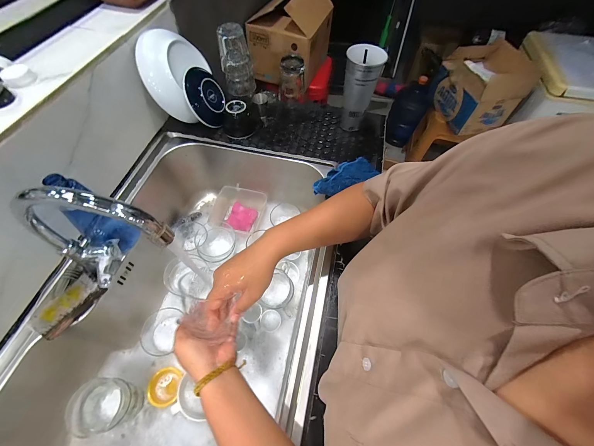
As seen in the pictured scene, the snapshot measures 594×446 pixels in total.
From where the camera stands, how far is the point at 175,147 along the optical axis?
0.673 m

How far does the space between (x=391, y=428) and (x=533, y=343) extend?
0.375ft

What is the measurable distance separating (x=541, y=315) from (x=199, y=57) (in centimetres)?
78.3

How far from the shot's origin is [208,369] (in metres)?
0.352

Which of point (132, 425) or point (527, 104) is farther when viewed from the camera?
point (527, 104)

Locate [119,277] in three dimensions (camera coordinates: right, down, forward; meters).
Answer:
(-0.353, 0.109, 0.510)

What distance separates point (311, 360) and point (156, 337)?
36.8 cm

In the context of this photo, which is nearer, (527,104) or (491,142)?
(491,142)

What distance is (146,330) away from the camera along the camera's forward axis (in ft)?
2.015

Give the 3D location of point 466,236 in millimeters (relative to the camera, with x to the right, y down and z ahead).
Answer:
(140, 11, 213)

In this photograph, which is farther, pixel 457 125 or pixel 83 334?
pixel 457 125

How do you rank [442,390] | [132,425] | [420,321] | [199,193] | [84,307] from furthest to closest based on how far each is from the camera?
[199,193] → [132,425] → [84,307] → [420,321] → [442,390]

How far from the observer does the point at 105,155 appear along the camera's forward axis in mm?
595

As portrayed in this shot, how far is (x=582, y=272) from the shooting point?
12.7 centimetres

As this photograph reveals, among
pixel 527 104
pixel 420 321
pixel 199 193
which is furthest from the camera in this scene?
pixel 527 104

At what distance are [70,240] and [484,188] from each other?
587 millimetres

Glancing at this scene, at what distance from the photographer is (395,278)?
250 mm

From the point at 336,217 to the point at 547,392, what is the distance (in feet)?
0.960

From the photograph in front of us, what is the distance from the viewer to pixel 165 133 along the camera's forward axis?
676mm

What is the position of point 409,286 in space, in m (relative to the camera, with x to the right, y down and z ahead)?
(0.103, 0.059, 0.235)

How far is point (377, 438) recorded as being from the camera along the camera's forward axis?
0.631ft

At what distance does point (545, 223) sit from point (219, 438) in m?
0.385

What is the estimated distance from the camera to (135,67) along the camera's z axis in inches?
22.35
